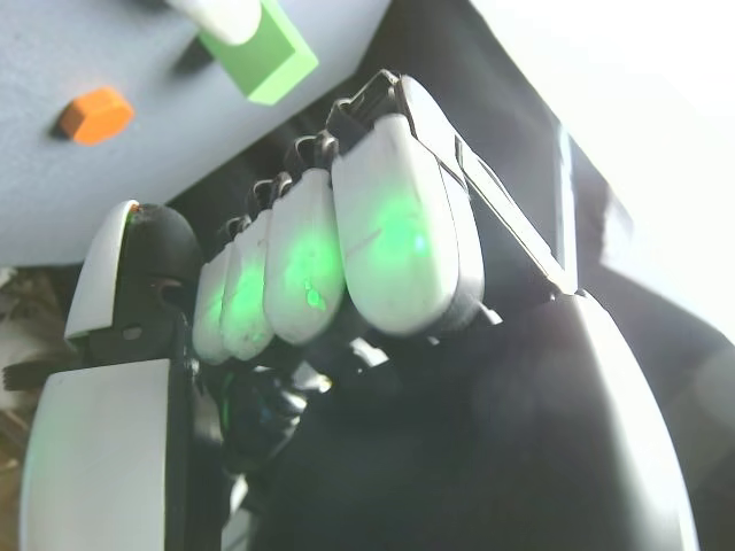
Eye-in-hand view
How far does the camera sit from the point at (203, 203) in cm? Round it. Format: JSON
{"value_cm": 71}
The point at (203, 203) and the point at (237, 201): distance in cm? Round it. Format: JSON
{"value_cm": 6}
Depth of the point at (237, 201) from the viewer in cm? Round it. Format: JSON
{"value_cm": 73}
